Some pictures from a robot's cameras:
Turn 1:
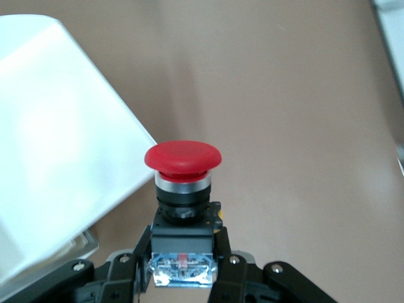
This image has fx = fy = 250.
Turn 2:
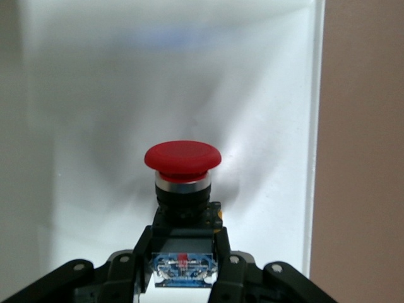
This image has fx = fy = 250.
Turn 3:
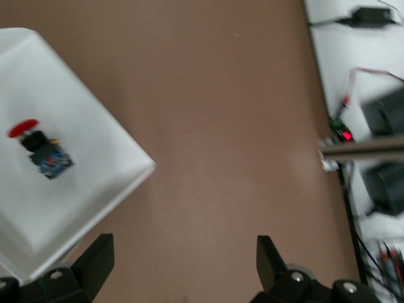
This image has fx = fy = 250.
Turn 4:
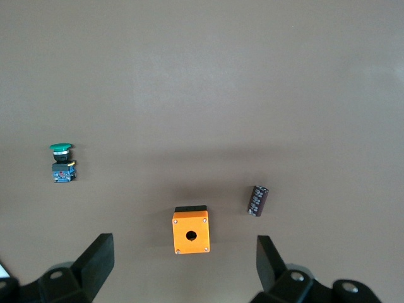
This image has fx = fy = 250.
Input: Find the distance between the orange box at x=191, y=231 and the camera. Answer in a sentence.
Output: The orange box at x=191, y=231 appears at a camera distance of 19.9 in.
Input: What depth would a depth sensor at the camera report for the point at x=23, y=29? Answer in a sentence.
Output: The point at x=23, y=29 sits 18.7 in from the camera.
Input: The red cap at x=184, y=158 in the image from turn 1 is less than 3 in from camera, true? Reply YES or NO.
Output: NO.
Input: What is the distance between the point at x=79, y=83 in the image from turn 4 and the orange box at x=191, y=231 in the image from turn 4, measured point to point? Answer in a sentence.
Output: The distance of the point at x=79, y=83 in the image from turn 4 from the orange box at x=191, y=231 in the image from turn 4 is about 15.0 in.
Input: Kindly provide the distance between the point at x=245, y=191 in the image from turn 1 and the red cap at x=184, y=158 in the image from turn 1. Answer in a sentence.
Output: The vector from the point at x=245, y=191 in the image from turn 1 to the red cap at x=184, y=158 in the image from turn 1 has a length of 12.8 in.
